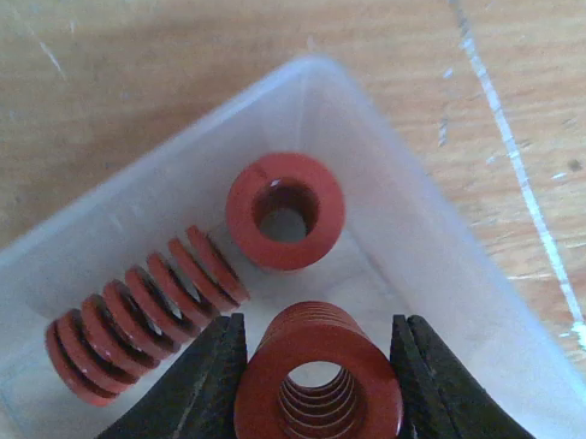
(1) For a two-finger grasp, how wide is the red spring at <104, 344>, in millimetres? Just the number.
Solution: 26
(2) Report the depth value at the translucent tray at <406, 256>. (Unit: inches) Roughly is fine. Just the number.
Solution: 7
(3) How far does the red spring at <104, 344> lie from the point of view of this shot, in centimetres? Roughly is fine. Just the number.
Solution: 13
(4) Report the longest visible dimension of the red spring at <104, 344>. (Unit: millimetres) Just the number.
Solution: 53
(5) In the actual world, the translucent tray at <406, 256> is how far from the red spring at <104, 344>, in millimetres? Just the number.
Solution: 101
